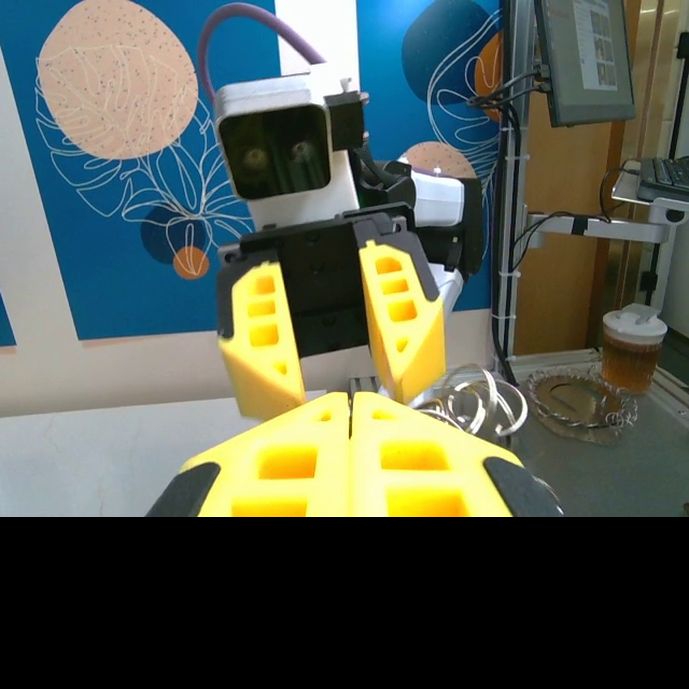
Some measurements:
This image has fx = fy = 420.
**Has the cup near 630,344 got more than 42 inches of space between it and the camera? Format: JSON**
{"value": false}

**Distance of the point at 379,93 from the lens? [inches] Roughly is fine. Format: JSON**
{"value_in": 27}

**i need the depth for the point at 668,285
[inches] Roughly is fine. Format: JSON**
{"value_in": 97}

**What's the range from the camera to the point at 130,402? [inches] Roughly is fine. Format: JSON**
{"value_in": 32}

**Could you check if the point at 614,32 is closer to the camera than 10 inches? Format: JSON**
{"value": false}

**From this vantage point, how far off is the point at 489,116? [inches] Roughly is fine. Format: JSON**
{"value_in": 28}

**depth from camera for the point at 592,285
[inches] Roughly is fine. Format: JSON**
{"value_in": 41}

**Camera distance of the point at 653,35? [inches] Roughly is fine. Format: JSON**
{"value_in": 34}

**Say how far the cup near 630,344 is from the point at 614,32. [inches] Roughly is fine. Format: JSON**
{"value_in": 20}

